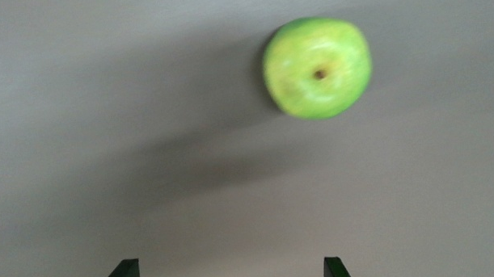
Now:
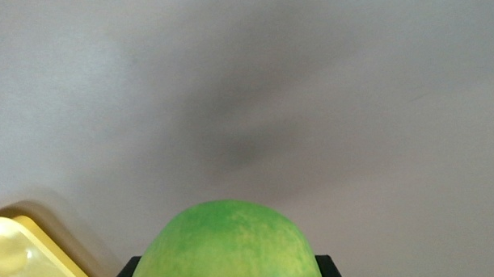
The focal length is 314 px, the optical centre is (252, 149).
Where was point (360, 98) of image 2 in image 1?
[110, 179]
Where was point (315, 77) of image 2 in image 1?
[64, 155]
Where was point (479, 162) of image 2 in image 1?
[228, 249]
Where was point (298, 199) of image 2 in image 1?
[62, 271]
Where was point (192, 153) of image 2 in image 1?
out of view
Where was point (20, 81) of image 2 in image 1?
out of view
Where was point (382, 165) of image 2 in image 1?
[141, 244]
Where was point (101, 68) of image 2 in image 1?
out of view
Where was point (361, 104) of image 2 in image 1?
[111, 185]
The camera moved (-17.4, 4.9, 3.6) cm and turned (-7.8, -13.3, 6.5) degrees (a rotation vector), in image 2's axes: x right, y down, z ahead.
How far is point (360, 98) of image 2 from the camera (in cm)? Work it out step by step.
In image 1: (110, 179)
Lens distortion: small
Corrected for the turn = (110, 179) rotated by (7.8, 13.3, -6.5) degrees = (193, 146)
Disparity in x = 193 - 360 = -167 px
Pixels from centre = 193 - 252 = -59 px
Depth = (focal length * move right - pixels from centre * move ahead) / disparity = (314 * (-17.4) - (-59) * 3.6) / (-167) = (-5463.6 - (-212.4)) / (-167) = -5251.2 / (-167) = 31.4 cm
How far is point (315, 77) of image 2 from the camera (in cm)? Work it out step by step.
In image 1: (64, 155)
Lens distortion: small
Corrected for the turn = (64, 155) rotated by (7.8, 13.3, -6.5) degrees = (151, 129)
Disparity in x = 151 - 315 = -164 px
Pixels from centre = 151 - 252 = -101 px
Depth = (focal length * move right - pixels from centre * move ahead) / disparity = (314 * (-17.4) - (-101) * 3.6) / (-164) = (-5463.6 - (-363.6)) / (-164) = -5100 / (-164) = 31.1 cm
